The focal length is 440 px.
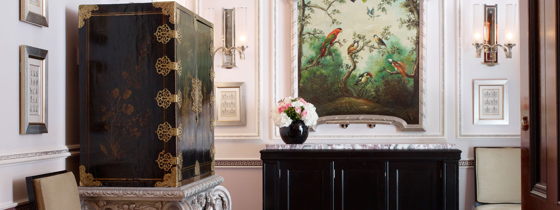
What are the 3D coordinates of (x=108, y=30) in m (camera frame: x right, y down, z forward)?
(-1.15, -0.50, 2.95)

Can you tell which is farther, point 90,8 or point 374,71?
point 374,71

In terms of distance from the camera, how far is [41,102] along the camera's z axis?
8.79 feet

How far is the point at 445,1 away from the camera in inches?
204

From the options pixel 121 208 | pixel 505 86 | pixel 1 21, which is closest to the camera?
pixel 1 21

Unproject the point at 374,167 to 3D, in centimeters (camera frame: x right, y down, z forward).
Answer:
(95, 63, 442)

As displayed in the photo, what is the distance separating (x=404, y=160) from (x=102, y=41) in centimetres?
299

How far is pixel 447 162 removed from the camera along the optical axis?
4.34 m

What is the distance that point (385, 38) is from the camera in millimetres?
5219

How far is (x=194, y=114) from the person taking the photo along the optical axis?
10.6ft

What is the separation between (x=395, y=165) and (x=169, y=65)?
2.57m

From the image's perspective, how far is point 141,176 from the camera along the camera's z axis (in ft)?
9.55

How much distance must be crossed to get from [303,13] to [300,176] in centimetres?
201

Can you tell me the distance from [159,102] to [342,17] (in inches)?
119

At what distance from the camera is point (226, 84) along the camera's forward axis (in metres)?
5.36

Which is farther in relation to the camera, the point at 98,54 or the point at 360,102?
the point at 360,102

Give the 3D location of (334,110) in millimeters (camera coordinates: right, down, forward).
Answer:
(651, 71, 5246)

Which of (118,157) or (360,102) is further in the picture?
(360,102)

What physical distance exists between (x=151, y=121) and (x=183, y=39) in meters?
0.60

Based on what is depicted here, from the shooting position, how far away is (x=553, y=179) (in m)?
1.72

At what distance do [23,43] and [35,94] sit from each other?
0.99 ft

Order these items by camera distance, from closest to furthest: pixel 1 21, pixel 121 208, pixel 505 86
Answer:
pixel 1 21, pixel 121 208, pixel 505 86

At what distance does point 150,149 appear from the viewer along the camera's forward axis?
2912 millimetres
